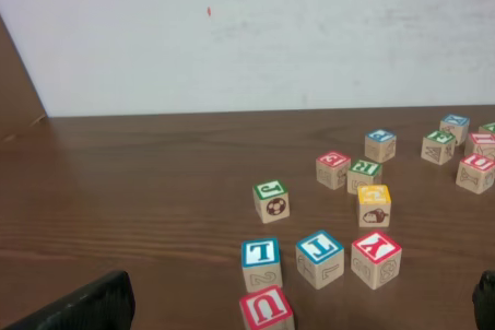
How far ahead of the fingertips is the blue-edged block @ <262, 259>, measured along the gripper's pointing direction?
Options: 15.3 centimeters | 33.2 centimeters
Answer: 15.3 centimeters
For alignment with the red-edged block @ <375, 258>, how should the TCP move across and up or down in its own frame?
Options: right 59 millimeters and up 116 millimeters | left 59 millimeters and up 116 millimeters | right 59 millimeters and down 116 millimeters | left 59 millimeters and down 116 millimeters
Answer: right 59 millimeters and down 116 millimeters
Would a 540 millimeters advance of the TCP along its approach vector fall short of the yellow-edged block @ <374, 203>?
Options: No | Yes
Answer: No
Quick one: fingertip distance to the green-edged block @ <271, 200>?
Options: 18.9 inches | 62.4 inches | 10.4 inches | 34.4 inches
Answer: 10.4 inches
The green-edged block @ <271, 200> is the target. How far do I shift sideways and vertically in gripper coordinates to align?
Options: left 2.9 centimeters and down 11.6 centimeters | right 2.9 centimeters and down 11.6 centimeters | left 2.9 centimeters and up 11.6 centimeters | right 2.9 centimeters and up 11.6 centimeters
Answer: left 2.9 centimeters and down 11.6 centimeters
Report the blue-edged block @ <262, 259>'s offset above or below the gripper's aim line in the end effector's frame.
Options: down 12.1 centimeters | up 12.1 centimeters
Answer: down 12.1 centimeters
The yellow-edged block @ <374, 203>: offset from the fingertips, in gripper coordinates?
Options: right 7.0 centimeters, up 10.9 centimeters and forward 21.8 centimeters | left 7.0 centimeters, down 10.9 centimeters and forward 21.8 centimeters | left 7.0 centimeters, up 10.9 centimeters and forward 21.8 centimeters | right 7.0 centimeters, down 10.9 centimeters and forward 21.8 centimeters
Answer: right 7.0 centimeters, down 10.9 centimeters and forward 21.8 centimeters
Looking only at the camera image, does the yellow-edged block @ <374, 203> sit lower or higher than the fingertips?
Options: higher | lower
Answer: higher
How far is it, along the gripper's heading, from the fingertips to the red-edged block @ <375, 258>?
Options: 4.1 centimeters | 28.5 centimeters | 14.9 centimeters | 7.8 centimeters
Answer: 14.9 centimeters
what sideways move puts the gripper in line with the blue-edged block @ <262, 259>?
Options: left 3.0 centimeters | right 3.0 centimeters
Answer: left 3.0 centimeters
